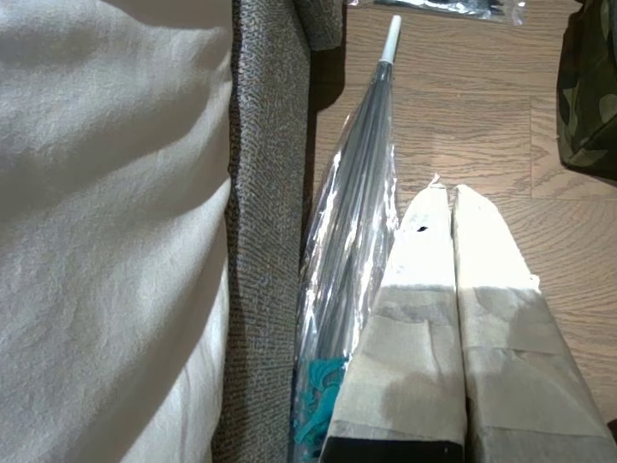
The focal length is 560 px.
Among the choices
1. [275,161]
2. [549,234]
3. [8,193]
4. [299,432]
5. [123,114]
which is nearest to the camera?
[8,193]

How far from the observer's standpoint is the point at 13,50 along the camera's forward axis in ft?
0.581

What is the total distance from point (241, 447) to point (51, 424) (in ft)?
0.727

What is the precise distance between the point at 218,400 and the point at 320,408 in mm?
271

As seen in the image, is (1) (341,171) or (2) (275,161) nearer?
(2) (275,161)

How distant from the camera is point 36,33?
185 mm

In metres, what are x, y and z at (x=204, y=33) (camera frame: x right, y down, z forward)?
(-0.054, -0.106, 0.307)

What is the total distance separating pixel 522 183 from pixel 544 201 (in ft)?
0.115

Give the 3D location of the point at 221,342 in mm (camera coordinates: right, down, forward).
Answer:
(-48, 62, 323)

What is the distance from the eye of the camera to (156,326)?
0.253m

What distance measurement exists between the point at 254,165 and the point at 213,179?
7.3cm

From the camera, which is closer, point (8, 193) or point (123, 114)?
point (8, 193)

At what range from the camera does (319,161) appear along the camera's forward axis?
28.24 inches

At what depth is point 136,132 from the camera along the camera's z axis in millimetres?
241

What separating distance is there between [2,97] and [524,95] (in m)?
0.633

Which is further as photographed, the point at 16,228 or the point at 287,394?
the point at 287,394

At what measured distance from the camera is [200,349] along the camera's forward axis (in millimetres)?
304

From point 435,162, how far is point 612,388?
0.345 metres

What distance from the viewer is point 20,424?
175 millimetres

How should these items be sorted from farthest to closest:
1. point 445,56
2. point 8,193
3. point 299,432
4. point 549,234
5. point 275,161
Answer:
point 445,56, point 549,234, point 299,432, point 275,161, point 8,193

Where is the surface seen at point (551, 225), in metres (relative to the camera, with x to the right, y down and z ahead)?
(0.295, -0.008, 0.638)

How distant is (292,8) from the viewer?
496 mm

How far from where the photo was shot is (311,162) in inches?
28.26
